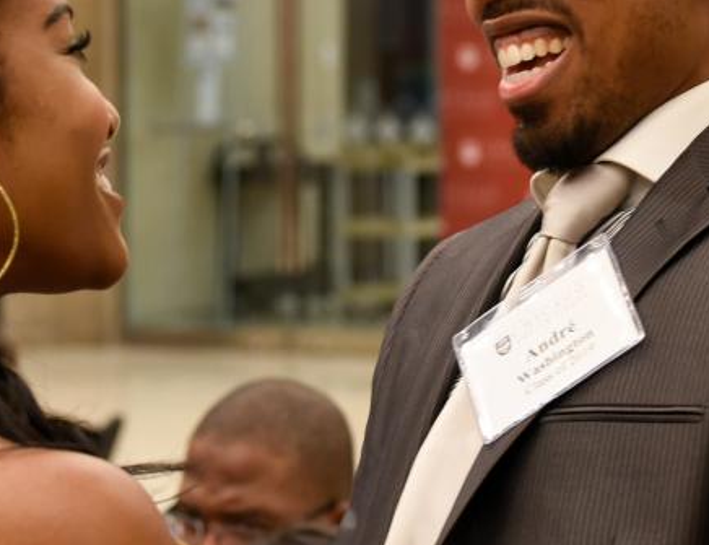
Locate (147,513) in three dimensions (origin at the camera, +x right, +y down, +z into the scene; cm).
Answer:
(-15, 18, 171)

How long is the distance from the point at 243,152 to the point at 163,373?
6.04ft

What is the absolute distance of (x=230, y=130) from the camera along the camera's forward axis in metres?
13.9

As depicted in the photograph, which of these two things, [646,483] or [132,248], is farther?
[132,248]

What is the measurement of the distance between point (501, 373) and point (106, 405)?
352 inches

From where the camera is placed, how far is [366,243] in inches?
530

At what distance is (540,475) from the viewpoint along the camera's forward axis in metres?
2.11

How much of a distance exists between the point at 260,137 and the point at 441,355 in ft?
37.5

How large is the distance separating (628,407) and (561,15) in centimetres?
44

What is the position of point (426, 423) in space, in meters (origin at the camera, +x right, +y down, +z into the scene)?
(0.07, 0.15, 2.34)

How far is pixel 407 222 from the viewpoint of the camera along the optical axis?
43.5ft

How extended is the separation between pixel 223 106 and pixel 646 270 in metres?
11.8

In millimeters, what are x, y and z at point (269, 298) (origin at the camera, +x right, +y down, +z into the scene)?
(-512, 156, 13827)

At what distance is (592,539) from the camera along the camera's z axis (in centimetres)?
206

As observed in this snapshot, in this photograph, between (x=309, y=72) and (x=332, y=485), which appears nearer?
(x=332, y=485)

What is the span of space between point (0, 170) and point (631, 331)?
613 millimetres

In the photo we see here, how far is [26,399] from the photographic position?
186 centimetres

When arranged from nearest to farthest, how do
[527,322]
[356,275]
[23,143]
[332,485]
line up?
[23,143] → [527,322] → [332,485] → [356,275]

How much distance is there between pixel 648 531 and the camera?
203 cm

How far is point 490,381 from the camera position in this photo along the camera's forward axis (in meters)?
2.21

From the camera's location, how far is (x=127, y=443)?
9.49 m

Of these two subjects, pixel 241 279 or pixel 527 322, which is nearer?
pixel 527 322

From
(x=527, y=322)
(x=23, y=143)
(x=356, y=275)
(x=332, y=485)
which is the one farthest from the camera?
(x=356, y=275)
